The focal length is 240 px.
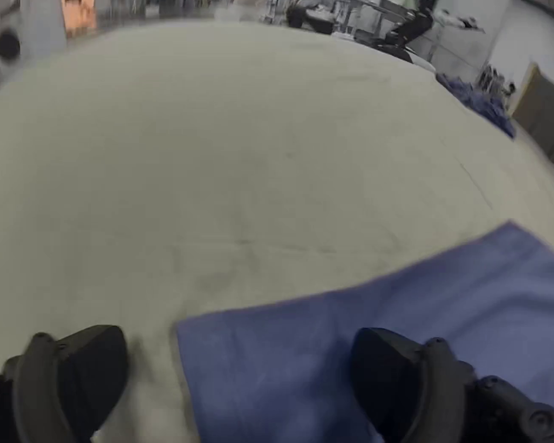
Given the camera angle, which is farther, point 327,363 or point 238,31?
point 238,31

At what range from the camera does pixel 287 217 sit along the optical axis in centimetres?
11.8

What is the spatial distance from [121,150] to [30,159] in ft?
0.25

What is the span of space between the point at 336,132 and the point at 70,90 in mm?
259

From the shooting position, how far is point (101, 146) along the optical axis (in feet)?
0.40

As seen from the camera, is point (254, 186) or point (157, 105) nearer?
point (254, 186)

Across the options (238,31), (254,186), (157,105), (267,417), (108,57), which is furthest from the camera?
(238,31)

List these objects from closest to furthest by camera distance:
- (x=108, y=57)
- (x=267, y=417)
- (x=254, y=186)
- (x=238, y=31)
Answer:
(x=267, y=417) < (x=254, y=186) < (x=108, y=57) < (x=238, y=31)

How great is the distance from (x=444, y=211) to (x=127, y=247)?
201 millimetres

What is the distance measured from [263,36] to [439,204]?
0.37m

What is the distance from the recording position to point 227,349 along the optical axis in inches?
3.00

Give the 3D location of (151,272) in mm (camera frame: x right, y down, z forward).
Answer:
(-50, 21, 87)

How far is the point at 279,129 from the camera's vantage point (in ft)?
0.54

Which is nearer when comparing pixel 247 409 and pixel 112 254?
pixel 247 409

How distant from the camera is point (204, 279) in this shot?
91 millimetres

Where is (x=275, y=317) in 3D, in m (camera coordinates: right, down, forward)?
(0.000, 0.036, 0.088)

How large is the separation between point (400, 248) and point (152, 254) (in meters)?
0.12

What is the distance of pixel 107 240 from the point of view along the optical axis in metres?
0.09

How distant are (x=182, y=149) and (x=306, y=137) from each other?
8.4 centimetres

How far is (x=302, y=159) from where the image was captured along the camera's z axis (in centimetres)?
14.8

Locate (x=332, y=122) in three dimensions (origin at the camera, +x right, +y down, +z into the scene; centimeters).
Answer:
(4.7, -8.1, 18.6)

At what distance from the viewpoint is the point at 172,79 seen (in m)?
0.18

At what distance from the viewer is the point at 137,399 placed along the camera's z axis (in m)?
0.06
